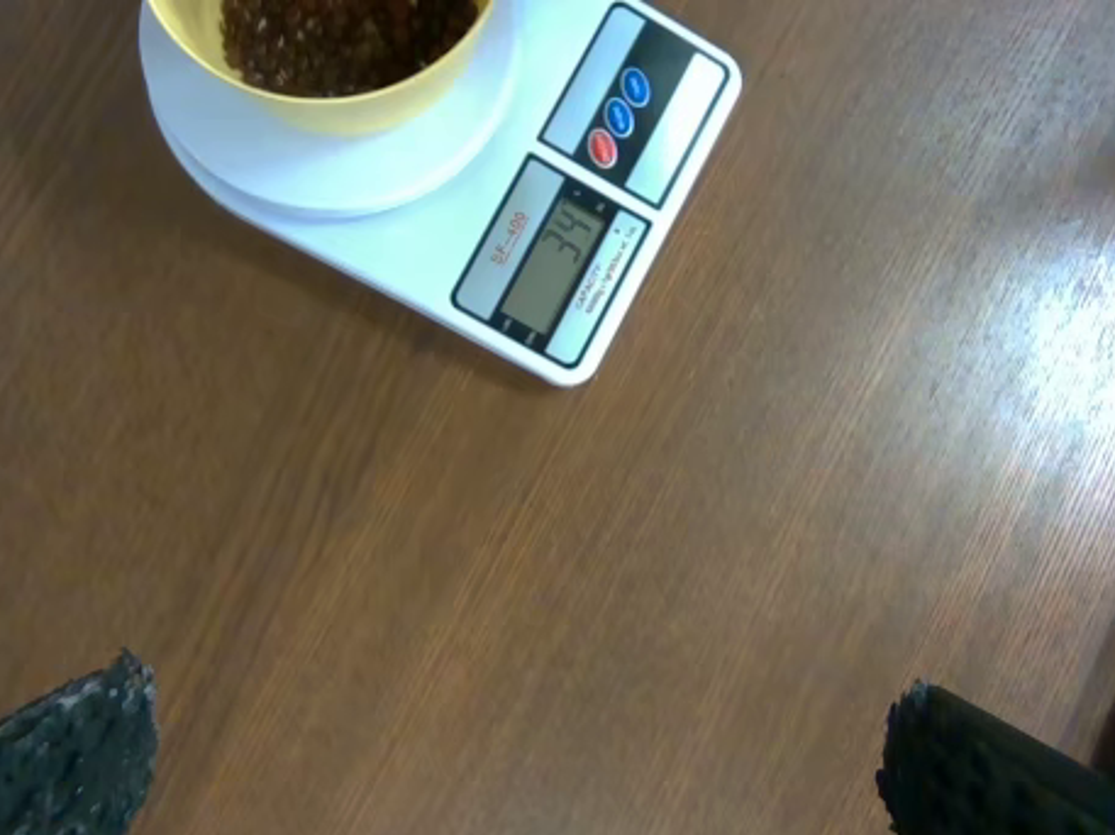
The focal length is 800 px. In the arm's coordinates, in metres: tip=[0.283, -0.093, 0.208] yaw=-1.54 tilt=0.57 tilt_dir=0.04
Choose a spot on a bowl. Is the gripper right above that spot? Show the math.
Bowl: at (362, 113)
Where the gripper would land: (535, 589)
Error right in the picture ~ -0.057 m
Error up in the picture ~ 0.157 m
Picture right, in the arm's axes = (cos(yaw), sin(yaw)) = (cos(-1.54), sin(-1.54)) = (0.031, -1.000)
Picture up, in the arm's axes = (-sin(yaw), cos(yaw)) = (1.000, 0.031)
Move = error right * picture right + error up * picture up = -0.057 * (0.031, -1.000) + 0.157 * (1.000, 0.031) = (0.155, 0.062) m
Goal = tip + move = (0.283, -0.093) + (0.155, 0.062) = (0.438, -0.031) m
Distance to move = sqrt(0.155**2 + 0.062**2) = 0.167 m
Lined up (within 0.02 m)? 0.167 >= 0.02, so no
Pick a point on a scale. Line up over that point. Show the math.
Scale: at (496, 211)
Where the gripper would land: (535, 589)
Error right in the picture ~ -0.017 m
Error up in the picture ~ 0.146 m
Picture right, in the arm's axes = (cos(yaw), sin(yaw)) = (cos(-1.54), sin(-1.54)) = (0.031, -1.000)
Picture up, in the arm's axes = (-sin(yaw), cos(yaw)) = (1.000, 0.031)
Move = error right * picture right + error up * picture up = -0.017 * (0.031, -1.000) + 0.146 * (1.000, 0.031) = (0.145, 0.022) m
Goal = tip + move = (0.283, -0.093) + (0.145, 0.022) = (0.428, -0.071) m
Distance to move = sqrt(0.145**2 + 0.022**2) = 0.147 m
Lined up already (within 0.02 m)? 0.147 >= 0.02, so no
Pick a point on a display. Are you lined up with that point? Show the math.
Display: at (557, 260)
Where the gripper would land: (535, 589)
Error right in the picture ~ 0.008 m
Error up in the picture ~ 0.127 m
Picture right, in the arm's axes = (cos(yaw), sin(yaw)) = (cos(-1.54), sin(-1.54)) = (0.031, -1.000)
Picture up, in the arm's axes = (-sin(yaw), cos(yaw)) = (1.000, 0.031)
Move = error right * picture right + error up * picture up = 0.008 * (0.031, -1.000) + 0.127 * (1.000, 0.031) = (0.127, -0.004) m
Goal = tip + move = (0.283, -0.093) + (0.127, -0.004) = (0.410, -0.097) m
Distance to move = sqrt(0.127**2 + (-0.004)**2) = 0.127 m
Lined up (within 0.02 m)? 0.127 >= 0.02, so no
